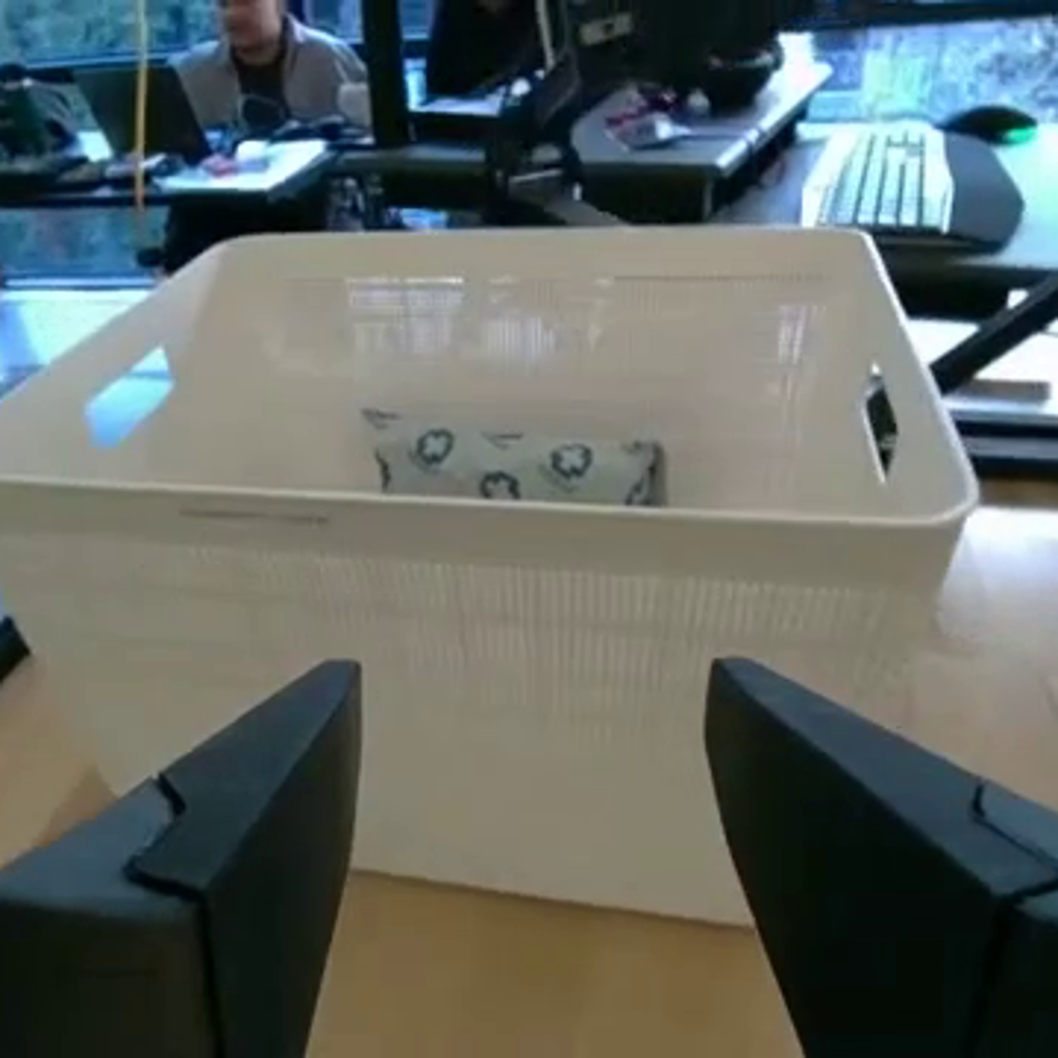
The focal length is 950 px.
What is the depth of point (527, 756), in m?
0.362
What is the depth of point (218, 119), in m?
2.303
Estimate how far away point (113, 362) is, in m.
0.480
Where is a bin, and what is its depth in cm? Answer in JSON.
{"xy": [533, 706], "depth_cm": 34.5}
